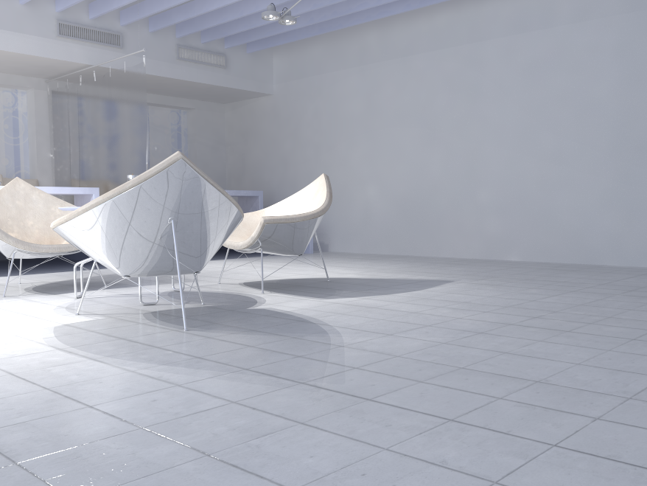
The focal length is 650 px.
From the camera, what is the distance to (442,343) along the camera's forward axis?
247 centimetres

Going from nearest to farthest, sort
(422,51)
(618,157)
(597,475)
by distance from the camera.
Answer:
(597,475), (618,157), (422,51)

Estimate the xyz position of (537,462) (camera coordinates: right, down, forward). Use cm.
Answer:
(42, 44, 130)

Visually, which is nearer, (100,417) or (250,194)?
(100,417)

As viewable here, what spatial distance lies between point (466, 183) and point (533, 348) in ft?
14.6

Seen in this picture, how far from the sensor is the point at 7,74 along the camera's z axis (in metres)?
6.97

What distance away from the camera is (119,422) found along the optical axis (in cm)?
155

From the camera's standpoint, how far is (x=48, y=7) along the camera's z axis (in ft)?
20.6

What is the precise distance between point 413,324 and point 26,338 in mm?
1624

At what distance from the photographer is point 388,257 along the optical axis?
6856mm

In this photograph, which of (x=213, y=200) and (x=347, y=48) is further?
(x=347, y=48)

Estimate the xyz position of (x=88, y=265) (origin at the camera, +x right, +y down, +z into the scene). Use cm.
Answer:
(-223, 22, 612)

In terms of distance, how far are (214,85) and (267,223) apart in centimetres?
442

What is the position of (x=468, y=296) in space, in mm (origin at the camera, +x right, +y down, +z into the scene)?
(828, 309, 3767)

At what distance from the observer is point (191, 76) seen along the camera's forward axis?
754 cm

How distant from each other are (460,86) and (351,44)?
156 centimetres

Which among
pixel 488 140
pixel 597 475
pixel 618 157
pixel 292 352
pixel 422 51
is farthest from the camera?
pixel 422 51

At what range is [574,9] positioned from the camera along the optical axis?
5877mm

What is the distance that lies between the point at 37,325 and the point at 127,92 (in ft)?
12.3

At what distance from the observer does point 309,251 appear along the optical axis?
24.9 ft

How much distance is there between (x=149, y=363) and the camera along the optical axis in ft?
7.04

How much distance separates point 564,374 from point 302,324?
1.22 m

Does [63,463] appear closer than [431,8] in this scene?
Yes
